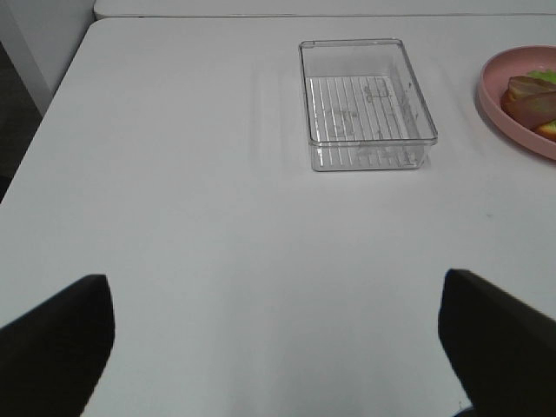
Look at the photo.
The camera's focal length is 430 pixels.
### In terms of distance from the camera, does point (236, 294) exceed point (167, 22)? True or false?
False.

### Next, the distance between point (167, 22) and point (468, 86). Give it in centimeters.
45.4 centimeters.

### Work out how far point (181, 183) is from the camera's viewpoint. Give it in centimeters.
46.1 centimeters.

